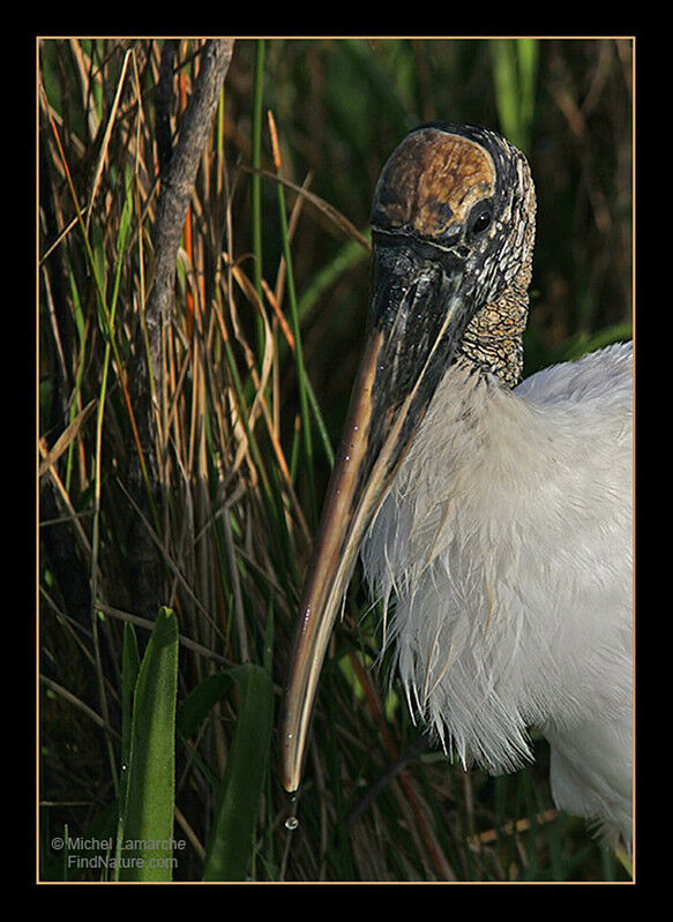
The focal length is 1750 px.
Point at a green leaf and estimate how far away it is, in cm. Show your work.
Pixel: (151, 758)
Endpoints: (142, 881), (163, 608)
Size in the image = sqrt((163 - 142)^2 + (881 - 608)^2) = 274 px
Physical size ≈ 11.0 cm
Distance = focal length * physical size / size in the image = 1750 * 11.0 / 274 = 70.3 cm
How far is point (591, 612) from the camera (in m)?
0.744
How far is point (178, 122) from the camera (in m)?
0.786
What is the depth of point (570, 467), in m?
0.736
